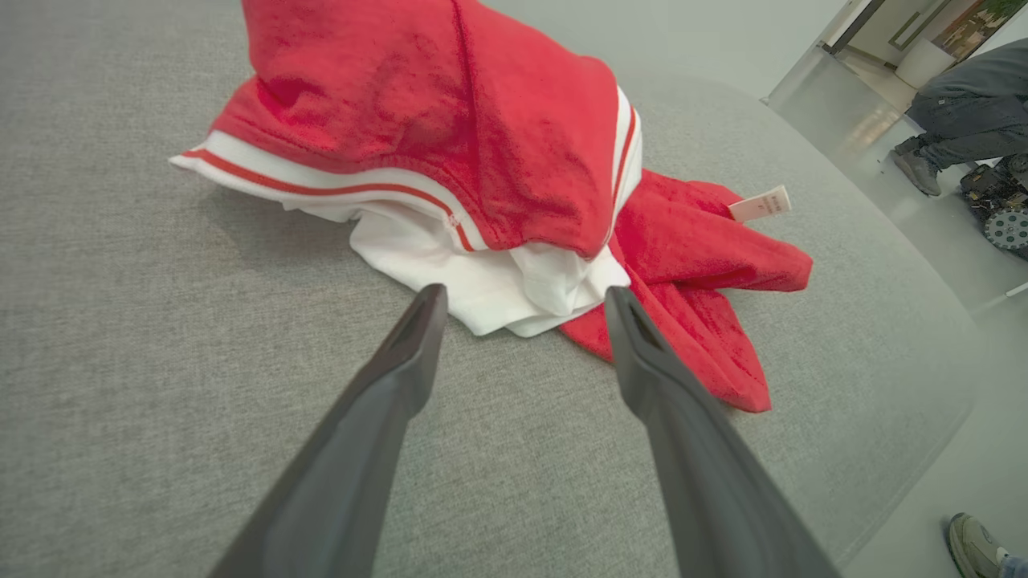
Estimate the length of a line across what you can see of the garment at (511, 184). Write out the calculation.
Actual size ≈ 23.2 cm
Edges: (251, 60), (724, 287)
Size in the image = sqrt((724 - 251)^2 + (287 - 60)^2) = 525 px
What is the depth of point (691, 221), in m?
0.211
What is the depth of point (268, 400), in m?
0.136
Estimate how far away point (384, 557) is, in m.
0.126
